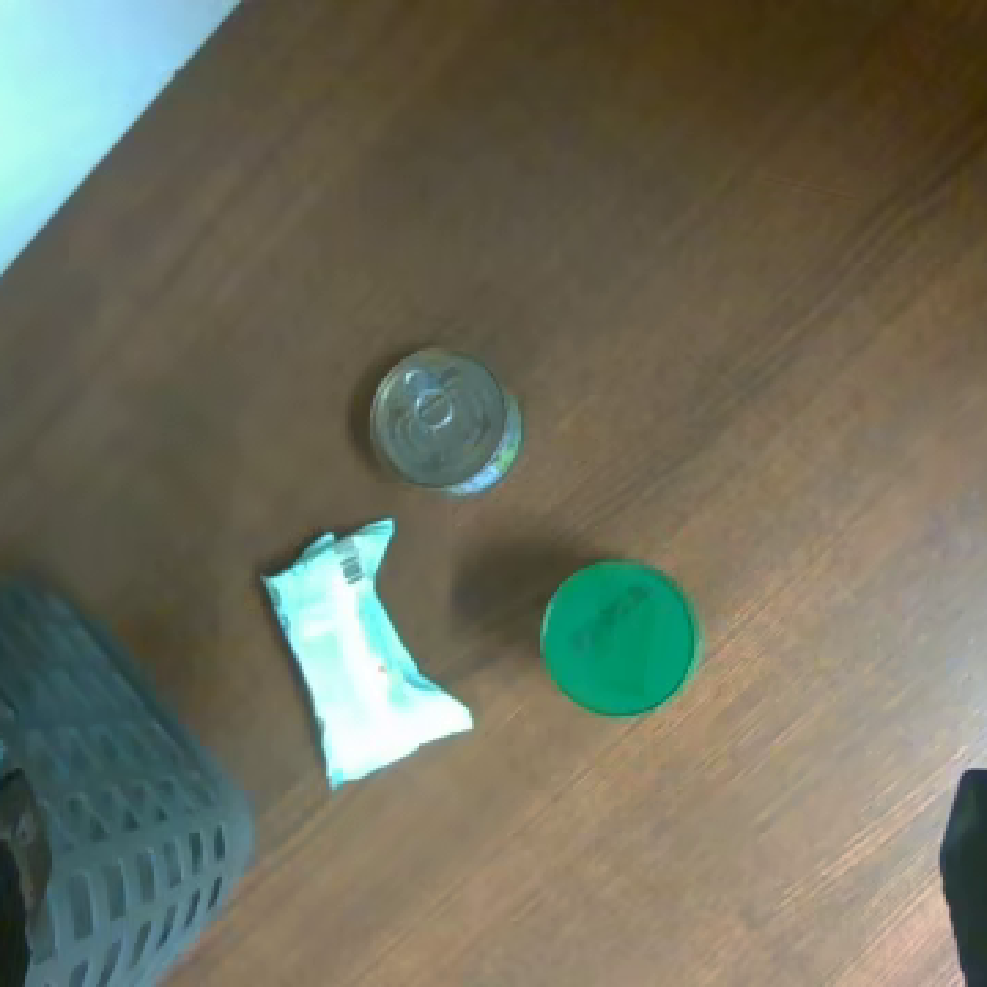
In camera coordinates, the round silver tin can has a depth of 46 cm.
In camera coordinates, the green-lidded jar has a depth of 38 cm.
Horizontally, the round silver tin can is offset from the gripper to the left.
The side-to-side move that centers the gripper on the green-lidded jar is 5 cm to the right.
